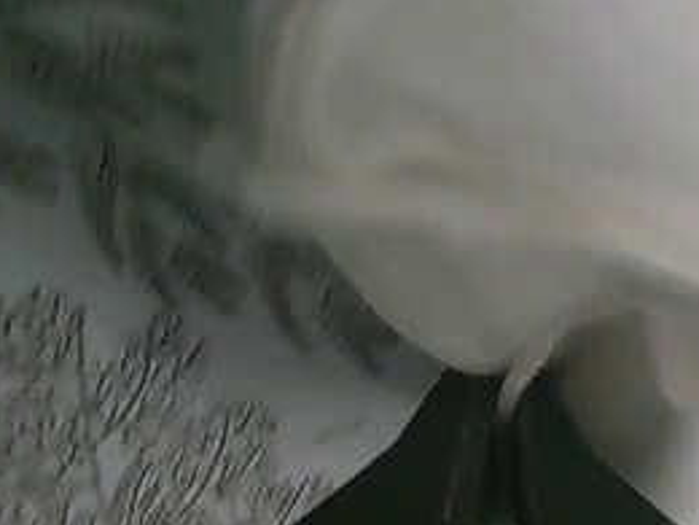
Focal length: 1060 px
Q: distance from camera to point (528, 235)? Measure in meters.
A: The camera is 0.138 m from point (528, 235).
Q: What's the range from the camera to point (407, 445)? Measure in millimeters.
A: Depth: 109 mm.
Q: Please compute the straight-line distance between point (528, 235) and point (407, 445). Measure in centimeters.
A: My estimate is 4.0 cm.
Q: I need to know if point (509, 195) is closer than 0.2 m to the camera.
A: yes
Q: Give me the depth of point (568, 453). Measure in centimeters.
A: I'd say 10.4 cm.
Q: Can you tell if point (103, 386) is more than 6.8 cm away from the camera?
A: yes
